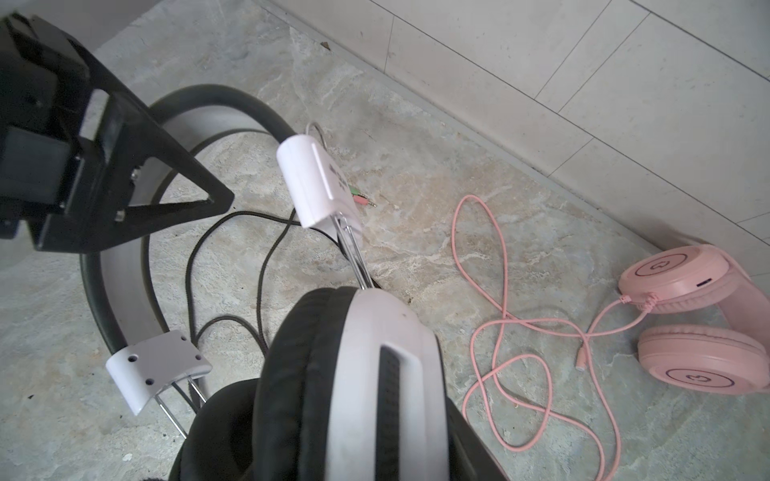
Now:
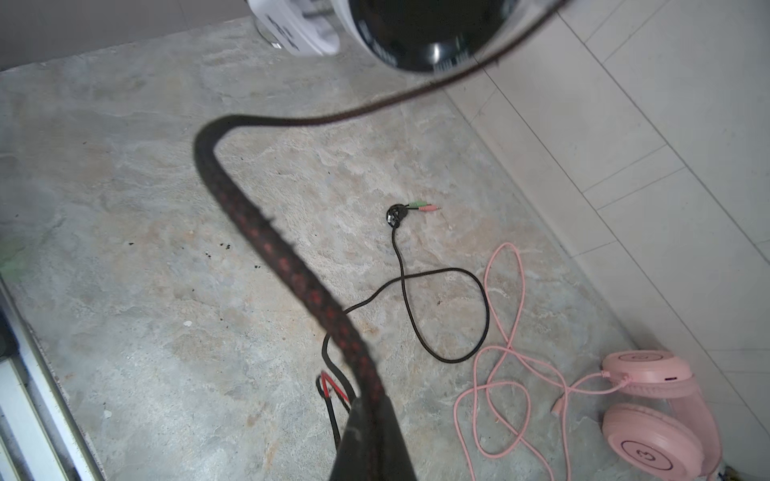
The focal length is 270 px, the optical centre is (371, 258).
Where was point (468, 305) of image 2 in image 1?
[444, 288]
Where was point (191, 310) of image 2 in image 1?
[126, 441]
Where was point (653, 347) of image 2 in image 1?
[674, 240]
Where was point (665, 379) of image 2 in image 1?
[698, 285]
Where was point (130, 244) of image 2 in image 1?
[30, 398]
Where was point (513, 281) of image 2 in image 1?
[488, 236]
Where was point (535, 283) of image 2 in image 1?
[515, 227]
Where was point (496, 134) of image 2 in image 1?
[416, 71]
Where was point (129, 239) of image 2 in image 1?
[27, 392]
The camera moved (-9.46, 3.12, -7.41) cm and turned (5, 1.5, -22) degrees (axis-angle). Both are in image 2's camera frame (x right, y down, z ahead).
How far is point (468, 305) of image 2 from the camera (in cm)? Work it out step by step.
Same point in image 1: (444, 288)
Lens distortion: small
With the camera's turn undone = (444, 288) rotated by (-5, -1.5, 22) degrees = (417, 336)
Parallax in x = 417 - 468 = -51 px
Pixels from centre = 417 - 371 = 46 px
Depth = (focal length * move right - pixels from centre * move ahead) / parallax = (270 * (-9.46) - 46 * (-7.41)) / (-51) = (-2554.2 - (-340.86)) / (-51) = -2213.34 / (-51) = 43.4 cm
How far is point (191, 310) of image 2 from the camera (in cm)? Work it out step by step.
Same point in image 1: (126, 441)
Lens distortion: small, but non-square pixels can throw off triangulation
Estimated depth: about 34.2 cm
